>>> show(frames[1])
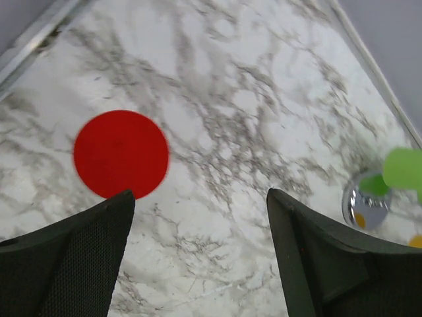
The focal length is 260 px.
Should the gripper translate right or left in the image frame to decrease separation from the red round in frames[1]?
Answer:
Left.
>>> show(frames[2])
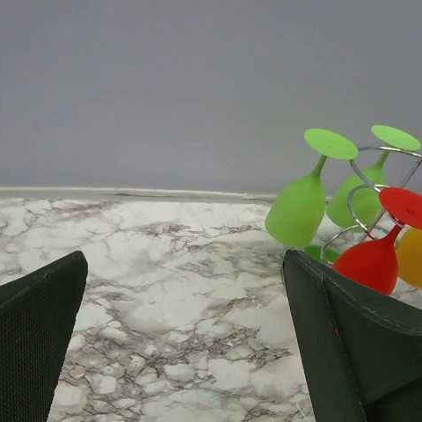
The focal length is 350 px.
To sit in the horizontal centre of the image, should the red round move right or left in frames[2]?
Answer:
Left.
